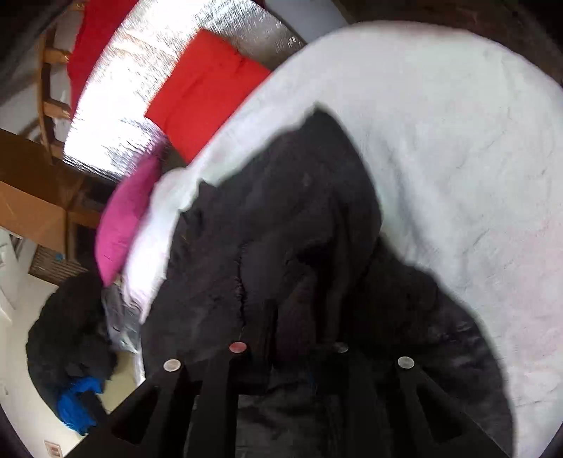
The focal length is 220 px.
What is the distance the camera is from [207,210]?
29.8 centimetres

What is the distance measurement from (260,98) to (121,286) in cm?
76.8

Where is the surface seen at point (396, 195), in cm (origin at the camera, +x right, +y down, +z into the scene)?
(8.0, -3.8, 13.8)

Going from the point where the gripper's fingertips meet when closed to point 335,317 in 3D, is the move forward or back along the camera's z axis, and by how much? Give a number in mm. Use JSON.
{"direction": "back", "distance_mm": 26}

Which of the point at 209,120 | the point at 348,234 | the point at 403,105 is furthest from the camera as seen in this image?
the point at 209,120

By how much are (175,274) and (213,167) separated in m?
0.22

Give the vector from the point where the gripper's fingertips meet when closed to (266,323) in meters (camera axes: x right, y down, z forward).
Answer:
(-0.010, -0.003, -0.036)

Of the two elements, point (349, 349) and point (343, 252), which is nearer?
point (349, 349)

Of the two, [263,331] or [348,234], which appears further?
[348,234]

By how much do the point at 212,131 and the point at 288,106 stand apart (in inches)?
14.43

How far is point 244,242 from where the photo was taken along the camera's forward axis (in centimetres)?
19.1

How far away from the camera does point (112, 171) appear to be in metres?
0.73

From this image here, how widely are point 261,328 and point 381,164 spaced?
0.15 meters

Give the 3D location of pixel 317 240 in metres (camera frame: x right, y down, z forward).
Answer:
(0.019, -0.005, 0.125)

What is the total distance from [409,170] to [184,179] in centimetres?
55.5

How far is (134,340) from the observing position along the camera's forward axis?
0.60 metres

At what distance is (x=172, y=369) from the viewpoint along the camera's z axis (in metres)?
0.06

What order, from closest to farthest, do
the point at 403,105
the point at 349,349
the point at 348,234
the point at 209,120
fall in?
the point at 349,349, the point at 348,234, the point at 403,105, the point at 209,120

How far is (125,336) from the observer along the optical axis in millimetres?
591

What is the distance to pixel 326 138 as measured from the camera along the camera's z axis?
141 millimetres

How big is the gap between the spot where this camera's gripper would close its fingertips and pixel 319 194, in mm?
75

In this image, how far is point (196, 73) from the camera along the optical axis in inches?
18.58

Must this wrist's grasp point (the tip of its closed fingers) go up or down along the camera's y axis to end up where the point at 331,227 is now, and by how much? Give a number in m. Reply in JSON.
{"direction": "up", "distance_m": 0.048}

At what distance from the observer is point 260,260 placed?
159mm

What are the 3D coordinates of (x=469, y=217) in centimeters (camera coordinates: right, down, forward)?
(11.4, -1.9, 9.6)

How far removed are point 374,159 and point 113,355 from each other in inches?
38.20
